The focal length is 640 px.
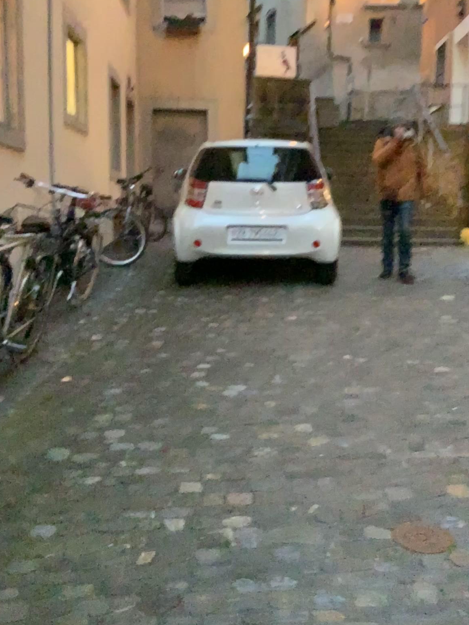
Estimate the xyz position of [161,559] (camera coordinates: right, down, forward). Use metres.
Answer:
(-0.23, 0.78, 2.08)

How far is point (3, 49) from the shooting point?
4261mm

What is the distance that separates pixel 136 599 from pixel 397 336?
308cm

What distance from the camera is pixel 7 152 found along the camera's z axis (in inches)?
176

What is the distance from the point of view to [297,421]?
3.14 meters

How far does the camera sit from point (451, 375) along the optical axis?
3737 mm

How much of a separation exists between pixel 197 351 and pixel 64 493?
185 centimetres

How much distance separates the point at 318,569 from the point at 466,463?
3.20 ft

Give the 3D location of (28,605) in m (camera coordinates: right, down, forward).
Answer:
(-0.59, 0.83, 1.89)

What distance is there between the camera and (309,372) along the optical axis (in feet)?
12.6

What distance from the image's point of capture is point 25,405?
11.0 ft

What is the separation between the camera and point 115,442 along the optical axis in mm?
2938

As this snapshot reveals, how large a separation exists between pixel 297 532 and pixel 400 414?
1.16 m

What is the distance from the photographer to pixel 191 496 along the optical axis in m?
2.46

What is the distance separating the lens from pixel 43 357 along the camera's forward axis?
162 inches

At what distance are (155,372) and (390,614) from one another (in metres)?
2.29

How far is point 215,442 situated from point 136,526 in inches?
28.5

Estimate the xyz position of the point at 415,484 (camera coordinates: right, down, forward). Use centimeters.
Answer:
(70, 66, 251)
